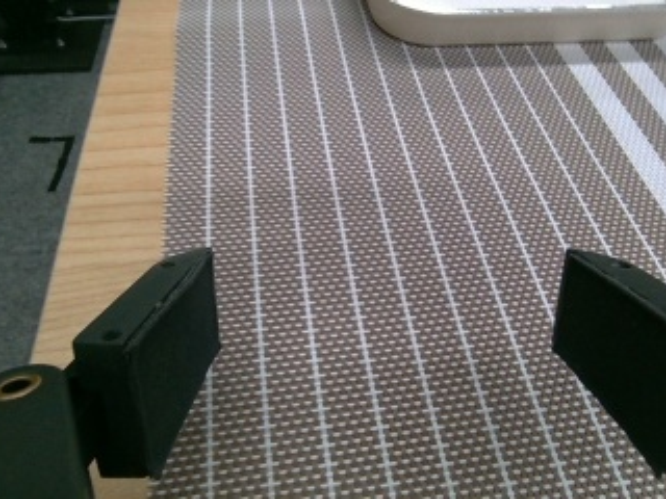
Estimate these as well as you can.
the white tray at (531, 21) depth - 0.17m.
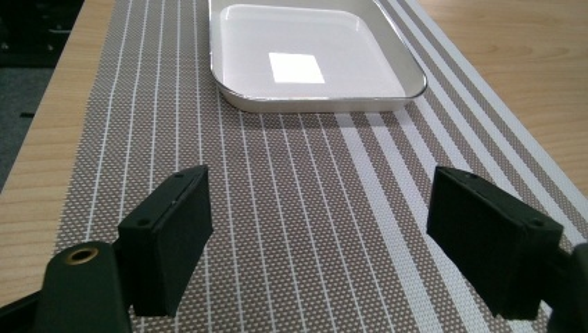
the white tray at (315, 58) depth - 0.24m.
